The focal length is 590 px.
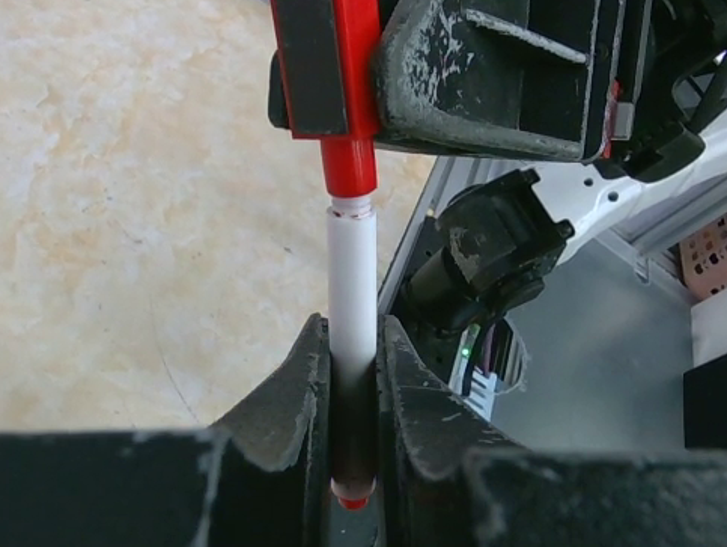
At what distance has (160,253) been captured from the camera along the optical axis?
42.1cm

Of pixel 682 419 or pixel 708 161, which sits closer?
pixel 708 161

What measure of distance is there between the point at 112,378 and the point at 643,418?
1.629ft

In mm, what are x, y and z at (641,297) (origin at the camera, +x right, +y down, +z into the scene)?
(332, 28, 705)

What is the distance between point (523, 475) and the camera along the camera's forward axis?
0.034 meters

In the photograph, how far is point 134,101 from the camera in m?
0.479

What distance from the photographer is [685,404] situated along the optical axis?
2.066ft

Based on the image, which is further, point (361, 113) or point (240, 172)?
point (240, 172)

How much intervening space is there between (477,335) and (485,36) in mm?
437

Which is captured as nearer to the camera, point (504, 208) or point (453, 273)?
point (504, 208)

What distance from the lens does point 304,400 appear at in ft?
0.303

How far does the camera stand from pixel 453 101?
0.108m

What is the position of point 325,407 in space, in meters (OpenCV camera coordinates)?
(-0.007, 0.023, 0.103)

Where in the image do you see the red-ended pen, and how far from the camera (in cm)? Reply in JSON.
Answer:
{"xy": [349, 270], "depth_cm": 10.4}

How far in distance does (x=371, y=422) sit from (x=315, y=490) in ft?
0.098

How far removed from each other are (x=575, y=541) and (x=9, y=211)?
43.0cm

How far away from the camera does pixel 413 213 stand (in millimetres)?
585

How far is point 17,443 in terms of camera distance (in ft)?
0.113
